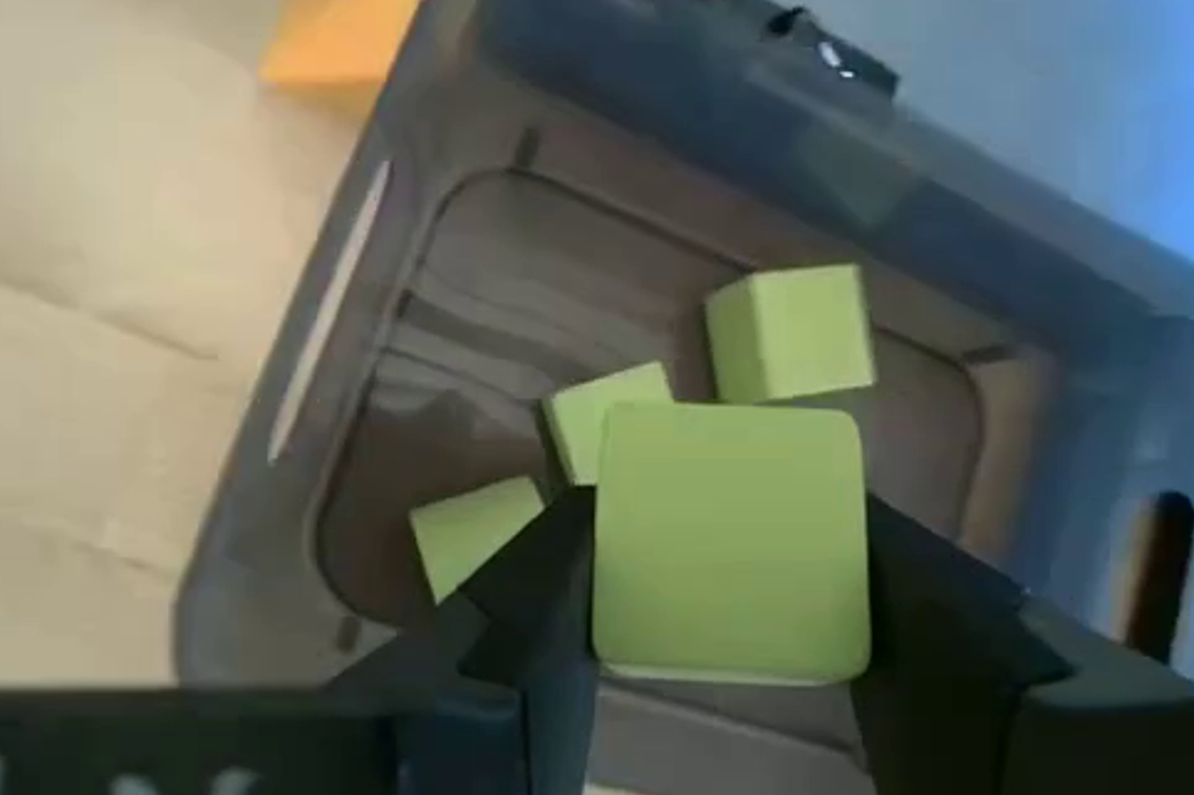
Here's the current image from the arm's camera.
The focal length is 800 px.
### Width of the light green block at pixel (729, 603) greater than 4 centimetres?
No

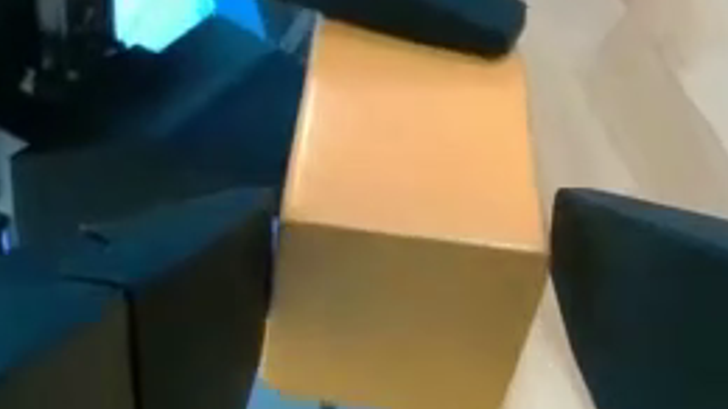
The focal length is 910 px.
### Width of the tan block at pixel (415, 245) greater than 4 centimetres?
No

